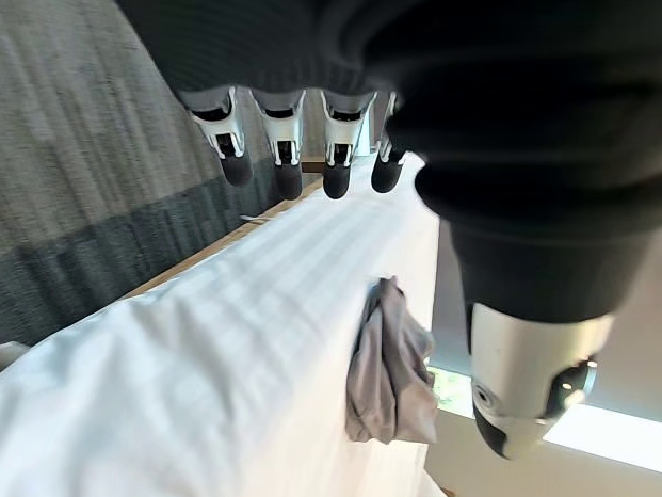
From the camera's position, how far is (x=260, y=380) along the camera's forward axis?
13.53 inches

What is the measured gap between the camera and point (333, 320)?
42.5 cm

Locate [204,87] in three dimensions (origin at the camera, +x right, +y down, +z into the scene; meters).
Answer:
(-0.029, -0.037, 0.080)

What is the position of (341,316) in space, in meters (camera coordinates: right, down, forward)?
(0.014, 0.090, 0.435)

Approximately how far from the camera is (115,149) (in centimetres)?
74.6

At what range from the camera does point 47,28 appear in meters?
0.614

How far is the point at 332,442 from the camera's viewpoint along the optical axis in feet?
1.314

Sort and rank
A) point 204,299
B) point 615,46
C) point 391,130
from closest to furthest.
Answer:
point 615,46 < point 391,130 < point 204,299

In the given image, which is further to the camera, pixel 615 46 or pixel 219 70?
pixel 219 70

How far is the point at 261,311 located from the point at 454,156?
1.276ft

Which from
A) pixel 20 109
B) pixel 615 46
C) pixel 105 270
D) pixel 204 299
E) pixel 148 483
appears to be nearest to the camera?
pixel 615 46

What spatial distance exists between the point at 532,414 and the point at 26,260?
2.689ft

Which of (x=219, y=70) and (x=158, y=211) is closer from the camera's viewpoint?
(x=219, y=70)

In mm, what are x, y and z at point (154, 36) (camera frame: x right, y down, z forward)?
(-34, -41, 68)

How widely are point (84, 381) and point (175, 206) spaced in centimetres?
66.0

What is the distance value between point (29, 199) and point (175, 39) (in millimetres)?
761

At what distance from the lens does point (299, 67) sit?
69mm

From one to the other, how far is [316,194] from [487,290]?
701 millimetres

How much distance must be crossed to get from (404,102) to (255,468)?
0.329 meters

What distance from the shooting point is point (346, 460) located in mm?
434

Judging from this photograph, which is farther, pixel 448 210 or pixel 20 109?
pixel 20 109

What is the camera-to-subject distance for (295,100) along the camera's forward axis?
14.0 centimetres

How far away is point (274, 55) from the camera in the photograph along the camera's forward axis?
66 millimetres
